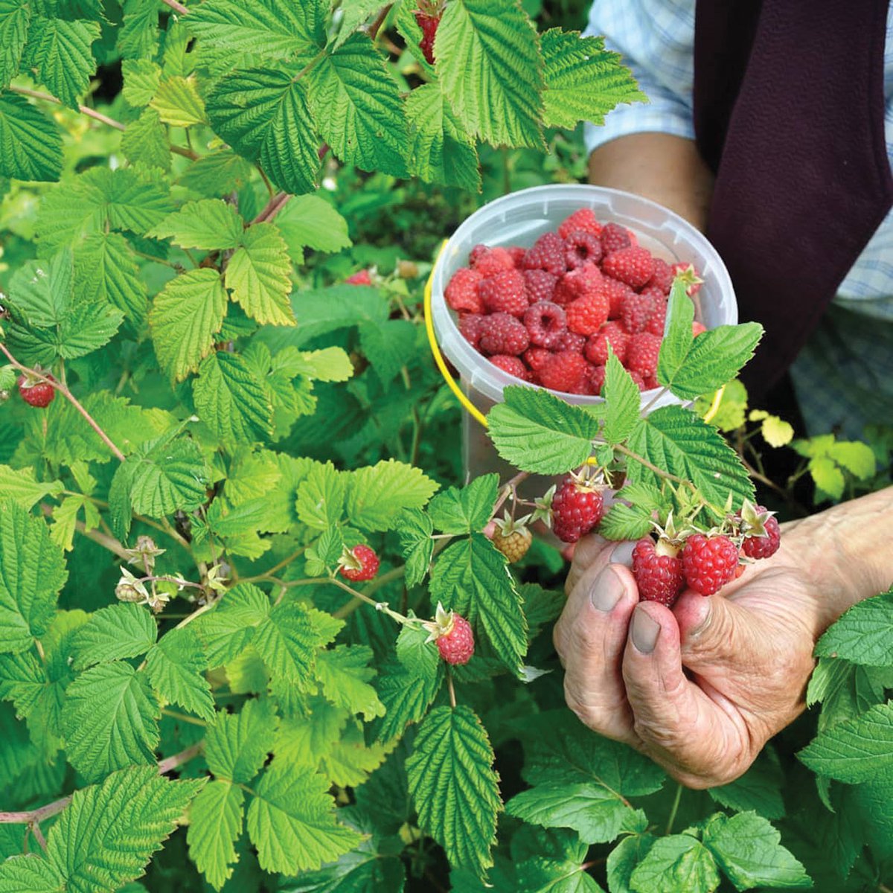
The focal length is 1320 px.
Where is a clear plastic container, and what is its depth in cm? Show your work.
Position in the image: (522, 233)
Edge pixels: (450, 362), (670, 211)
Span in the image = √((670 − 450)² + (362 − 211)²) = 267 px
Actual span ≈ 13.4 cm
Distance from the camera = focal length × actual span / span in the image = 1320 × 13.4 / 267 = 66.2 cm
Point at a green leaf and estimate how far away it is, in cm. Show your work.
Position in the image: (456, 786)
Edge pixels: (442, 707), (479, 875)
Span in the image = √((479 − 442)² + (875 − 707)²) = 172 px
Actual span ≈ 6.6 cm
Distance from the camera = focal length × actual span / span in the image = 1320 × 6.6 / 172 = 50.7 cm
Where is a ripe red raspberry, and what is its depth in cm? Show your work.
Position in the image: (657, 571)
Edge pixels: (647, 536), (669, 607)
Span in the image = √((669 − 647)² + (607 − 536)²) = 74 px
Actual span ≈ 2.7 cm
Distance from the camera = focal length × actual span / span in the image = 1320 × 2.7 / 74 = 48.2 cm
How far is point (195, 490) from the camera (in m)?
0.471
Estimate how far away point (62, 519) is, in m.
0.512
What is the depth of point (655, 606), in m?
0.479
